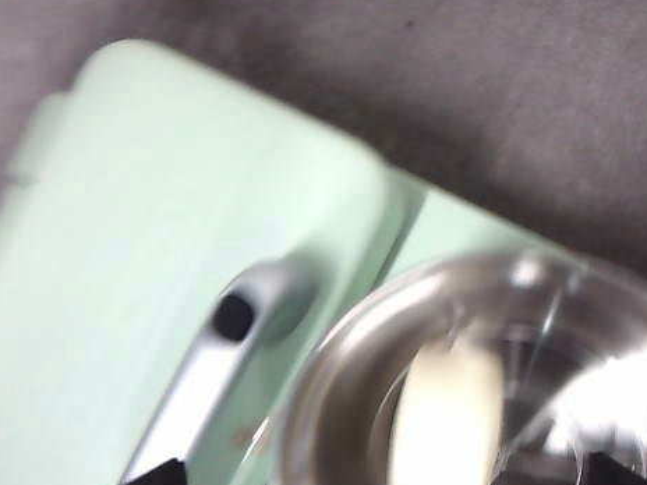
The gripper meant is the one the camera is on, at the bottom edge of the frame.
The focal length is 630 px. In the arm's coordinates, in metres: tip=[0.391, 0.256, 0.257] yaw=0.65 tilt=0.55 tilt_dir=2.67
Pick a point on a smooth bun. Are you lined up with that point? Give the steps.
Smooth bun: pixel (442, 428)
Spot straight below the gripper: (456, 444)
Gap right in the image ≈ -0.004 m
Gap up in the image ≈ 0.004 m
Image right, in the arm's axes = (cos(yaw), sin(yaw)) = (cos(0.65), sin(0.65)) = (0.796, 0.605)
Image up, in the arm's axes = (-sin(yaw), cos(yaw)) = (-0.605, 0.796)
Move = gap right * image right + gap up * image up = -0.004 * (0.796, 0.605) + 0.004 * (-0.605, 0.796) = (-0.006, 0.001) m
New position = tip + move = (0.391, 0.256) + (-0.006, 0.001) = (0.385, 0.257) m
Length of the move = sqrt((-0.006)^2 + 0.001^2) = 0.006 m
Lined up (within 0.02 m)? 0.006 < 0.02, so yes
